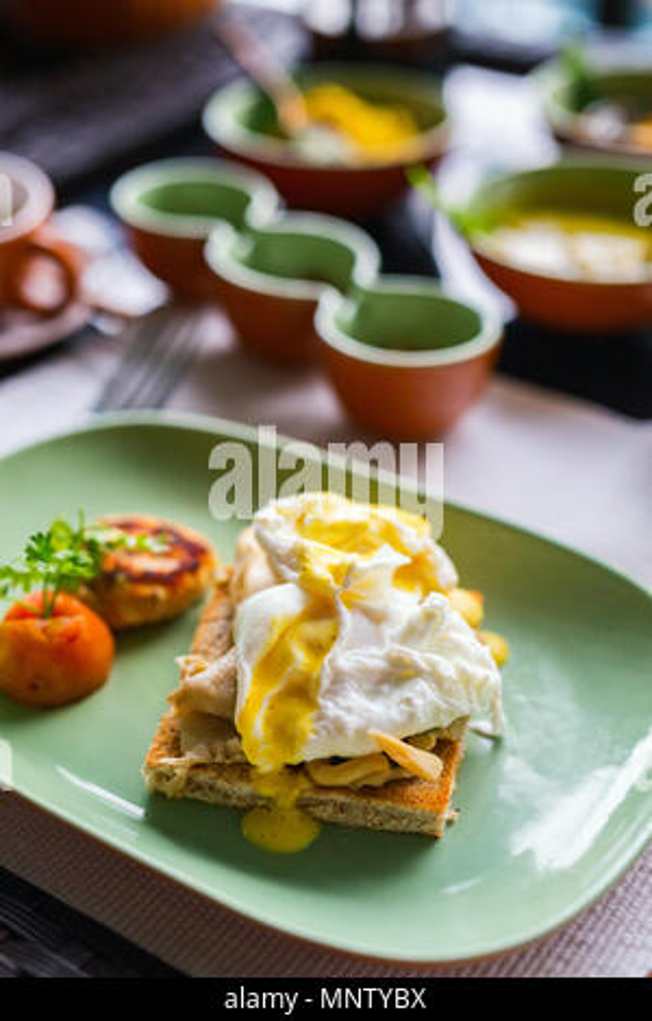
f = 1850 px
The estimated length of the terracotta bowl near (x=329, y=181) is 11.3 centimeters.
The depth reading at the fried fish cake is 63.7 centimeters.
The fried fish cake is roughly 4.6 centimeters across.
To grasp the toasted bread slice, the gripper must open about 9.4 centimeters.
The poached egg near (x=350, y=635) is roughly 7.9 centimeters across.
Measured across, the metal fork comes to 3.0 centimeters.
